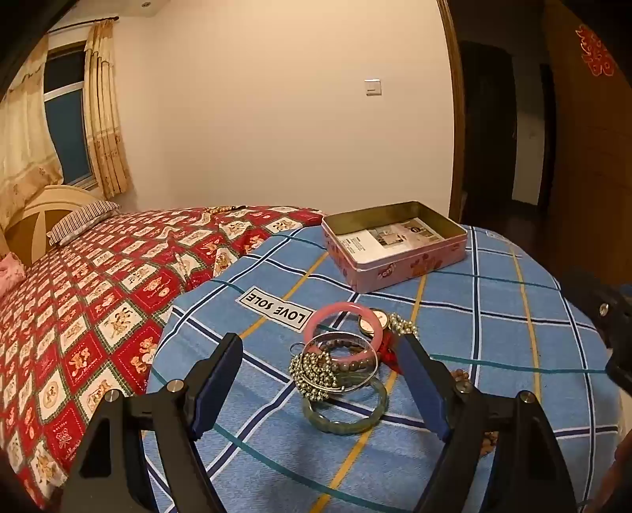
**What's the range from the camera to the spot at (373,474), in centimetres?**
The spot at (373,474) sits about 12.4 centimetres away.

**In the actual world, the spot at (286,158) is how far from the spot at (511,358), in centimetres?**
approx 155.0 centimetres

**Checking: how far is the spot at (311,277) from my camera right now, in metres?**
The camera is 0.343 metres from the spot at (311,277).

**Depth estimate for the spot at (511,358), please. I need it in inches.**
Roughly 7.2 inches from the viewpoint.

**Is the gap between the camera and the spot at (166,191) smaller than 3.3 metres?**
yep

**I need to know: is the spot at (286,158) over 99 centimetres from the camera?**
yep

